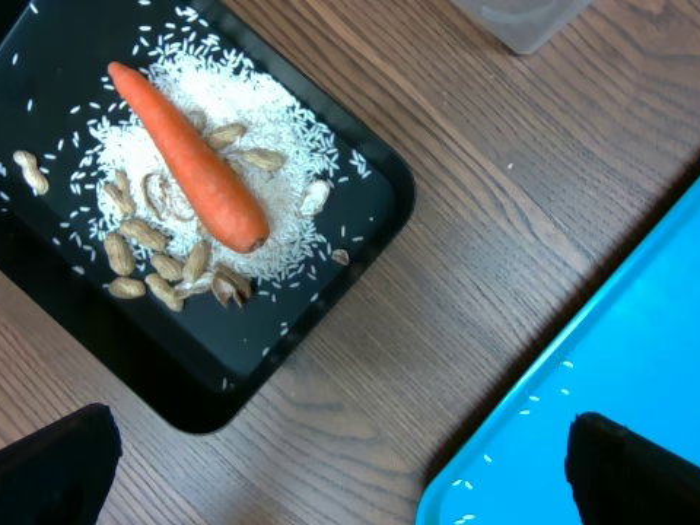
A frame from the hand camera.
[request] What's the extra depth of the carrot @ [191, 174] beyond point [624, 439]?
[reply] Close to 160 millimeters.
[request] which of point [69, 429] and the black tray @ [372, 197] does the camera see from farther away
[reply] The black tray @ [372, 197] is farther.
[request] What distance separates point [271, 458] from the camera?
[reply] 290 millimeters, roughly.
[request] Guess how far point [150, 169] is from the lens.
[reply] Depth: 273 millimeters.
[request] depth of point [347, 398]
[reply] The camera is 282 millimeters from point [347, 398].
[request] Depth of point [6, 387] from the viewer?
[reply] Point [6, 387] sits about 301 millimeters away.
